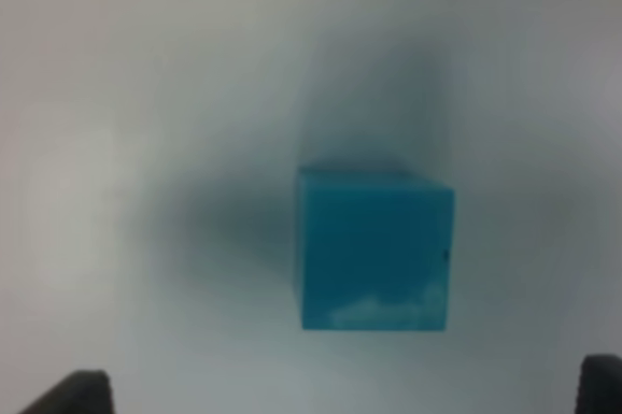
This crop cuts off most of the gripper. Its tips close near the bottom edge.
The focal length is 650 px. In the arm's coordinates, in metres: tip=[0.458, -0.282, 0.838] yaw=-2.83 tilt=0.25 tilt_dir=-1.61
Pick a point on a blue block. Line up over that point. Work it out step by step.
Blue block: pixel (375, 230)
Going straight down, the gripper lands at: (312, 320)
Gap right in the picture ≈ 0.017 m
Gap up in the picture ≈ 0.023 m
Picture right, in the arm's axes = (cos(yaw), sin(yaw)) = (cos(-2.83), sin(-2.83)) = (-0.952, -0.307)
Picture up, in the arm's axes = (-sin(yaw), cos(yaw)) = (0.307, -0.952)
Move = gap right × picture right + gap up × picture up = 0.017 × (-0.952, -0.307) + 0.023 × (0.307, -0.952) = (-0.009, -0.027) m
Goal = tip + move = (0.458, -0.282) + (-0.009, -0.027) = (0.449, -0.309) m
Distance to move = √((-0.009)² + (-0.027)²) = 0.028 m
Already lined up (within 0.02 m)? 0.028 ≥ 0.02, so no
